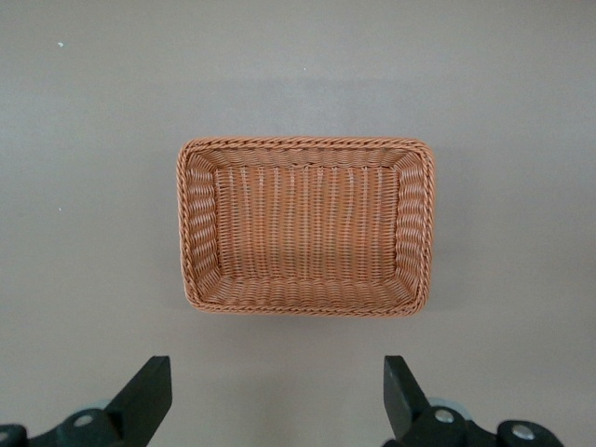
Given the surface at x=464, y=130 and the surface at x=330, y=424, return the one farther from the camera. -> The surface at x=330, y=424
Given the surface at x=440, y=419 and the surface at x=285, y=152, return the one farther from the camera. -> The surface at x=285, y=152
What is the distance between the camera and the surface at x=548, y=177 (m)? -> Approximately 0.524 metres
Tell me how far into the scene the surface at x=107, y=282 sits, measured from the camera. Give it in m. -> Approximately 0.582 metres
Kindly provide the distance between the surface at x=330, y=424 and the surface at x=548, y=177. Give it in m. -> Approximately 0.518 metres
